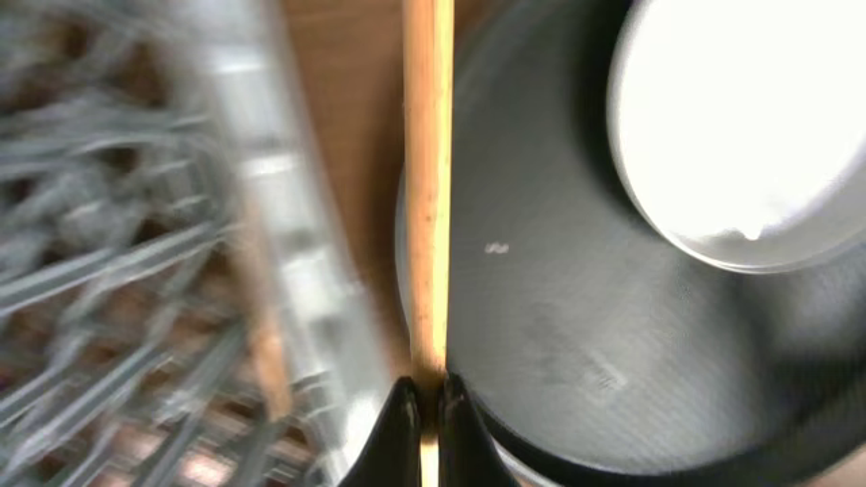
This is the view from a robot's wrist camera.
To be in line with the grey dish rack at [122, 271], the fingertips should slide 162 mm to the left.
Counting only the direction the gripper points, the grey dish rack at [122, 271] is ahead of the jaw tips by 126 mm.
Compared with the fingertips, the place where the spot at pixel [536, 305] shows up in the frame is higher.
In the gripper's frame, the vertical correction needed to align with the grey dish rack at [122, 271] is 40 mm down.
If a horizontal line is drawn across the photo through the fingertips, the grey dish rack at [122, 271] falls above it.
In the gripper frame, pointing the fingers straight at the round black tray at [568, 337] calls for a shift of 82 mm to the right and 95 mm down.
